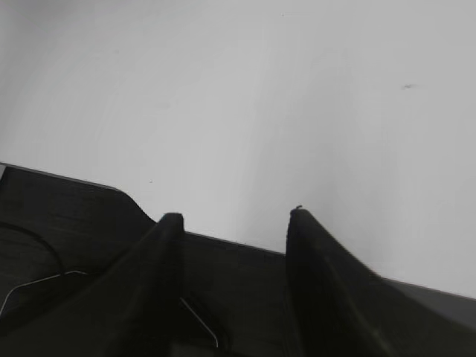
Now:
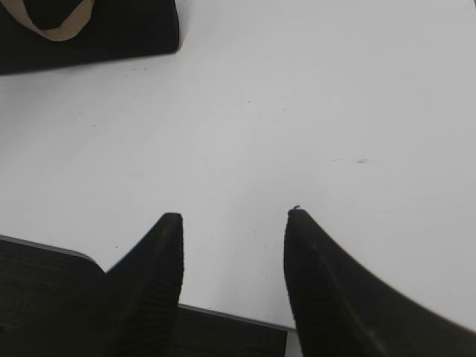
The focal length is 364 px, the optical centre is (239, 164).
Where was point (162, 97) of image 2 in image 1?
[188, 21]
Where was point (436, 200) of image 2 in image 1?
out of view
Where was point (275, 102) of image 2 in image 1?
[312, 23]
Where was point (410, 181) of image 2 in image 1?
[457, 114]
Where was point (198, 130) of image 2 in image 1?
[227, 60]
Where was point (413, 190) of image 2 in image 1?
[458, 125]
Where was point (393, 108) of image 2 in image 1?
[447, 26]
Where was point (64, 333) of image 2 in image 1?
on the gripper
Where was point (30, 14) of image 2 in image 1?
out of view
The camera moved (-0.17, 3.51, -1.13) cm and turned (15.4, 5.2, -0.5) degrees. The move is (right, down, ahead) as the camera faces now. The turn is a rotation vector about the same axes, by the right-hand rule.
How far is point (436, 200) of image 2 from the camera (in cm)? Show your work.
Same point in image 1: out of view, so can't triangulate
Estimated depth ≈ 37.9 cm
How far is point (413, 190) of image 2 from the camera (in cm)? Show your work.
Same point in image 1: (458, 125)
Lens distortion: small
With the camera's turn undone = (458, 125) rotated by (-15.4, -5.2, 0.5) degrees = (417, 225)
Parallax in y = 225 - 190 = 35 px
Pixels from centre = 225 - 164 = 61 px
Depth = (focal length · move down - pixels from centre · move ahead) / parallax = (364 · 3.51 - 61 · (-1.13)) / 35 = (1277.64 - (-68.93)) / 35 = 1346.57 / 35 = 38.5 cm
